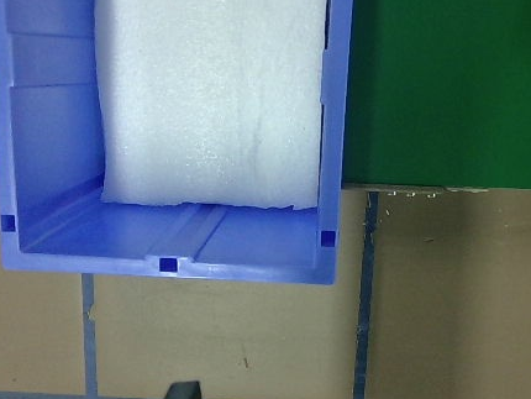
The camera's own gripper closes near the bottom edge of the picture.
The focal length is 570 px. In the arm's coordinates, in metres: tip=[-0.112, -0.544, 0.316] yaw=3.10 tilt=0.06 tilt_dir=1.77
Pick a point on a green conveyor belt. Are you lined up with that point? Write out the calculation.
Green conveyor belt: pixel (490, 73)
Spot straight below the gripper: (340, 192)
Error right in the picture ≈ 0.101 m
Error up in the picture ≈ 0.093 m
Picture right, in the arm's axes = (cos(yaw), sin(yaw)) = (cos(3.10), sin(3.10)) = (-0.999, 0.042)
Picture up, in the arm's axes = (-sin(yaw), cos(yaw)) = (-0.042, -0.999)
Move = error right · picture right + error up · picture up = 0.101 · (-0.999, 0.042) + 0.093 · (-0.042, -0.999) = (-0.105, -0.089) m
Target = tip + move = (-0.112, -0.544) + (-0.105, -0.089) = (-0.217, -0.633) m
Distance to move = √((-0.105)² + (-0.089)²) = 0.138 m
Lined up (within 0.02 m)? 0.138 ≥ 0.02, so no
